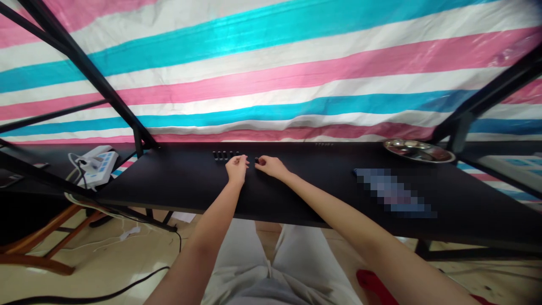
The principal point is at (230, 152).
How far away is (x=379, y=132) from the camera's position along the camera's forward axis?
19.51 inches

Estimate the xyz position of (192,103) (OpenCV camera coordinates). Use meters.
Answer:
(-0.129, -0.223, 0.461)

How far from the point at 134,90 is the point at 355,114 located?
0.755m

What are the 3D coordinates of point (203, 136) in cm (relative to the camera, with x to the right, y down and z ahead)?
(-11.9, -10.0, 61.3)

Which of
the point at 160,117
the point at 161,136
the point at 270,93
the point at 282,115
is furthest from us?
the point at 161,136

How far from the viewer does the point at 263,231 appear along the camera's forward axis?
0.922 meters

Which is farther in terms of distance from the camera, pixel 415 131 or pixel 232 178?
pixel 415 131

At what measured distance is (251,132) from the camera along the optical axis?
568mm

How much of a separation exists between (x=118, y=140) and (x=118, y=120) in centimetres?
21.5

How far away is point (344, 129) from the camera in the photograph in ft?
1.624

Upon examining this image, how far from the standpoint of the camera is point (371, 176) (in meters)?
0.368

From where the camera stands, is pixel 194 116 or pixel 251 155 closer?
pixel 194 116

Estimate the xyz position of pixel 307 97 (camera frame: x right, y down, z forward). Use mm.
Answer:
(236, -226, 411)

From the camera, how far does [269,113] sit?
1.582ft

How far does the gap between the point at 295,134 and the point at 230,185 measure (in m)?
0.397

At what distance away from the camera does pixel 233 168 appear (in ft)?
1.252

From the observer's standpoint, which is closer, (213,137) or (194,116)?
(194,116)

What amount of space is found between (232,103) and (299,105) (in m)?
0.221

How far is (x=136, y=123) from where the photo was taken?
0.598m

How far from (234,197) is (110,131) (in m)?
0.841

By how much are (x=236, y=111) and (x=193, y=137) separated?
0.269m

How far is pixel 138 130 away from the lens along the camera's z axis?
61.5 centimetres

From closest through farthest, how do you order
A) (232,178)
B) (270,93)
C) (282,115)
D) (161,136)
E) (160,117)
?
(232,178) → (270,93) → (282,115) → (160,117) → (161,136)
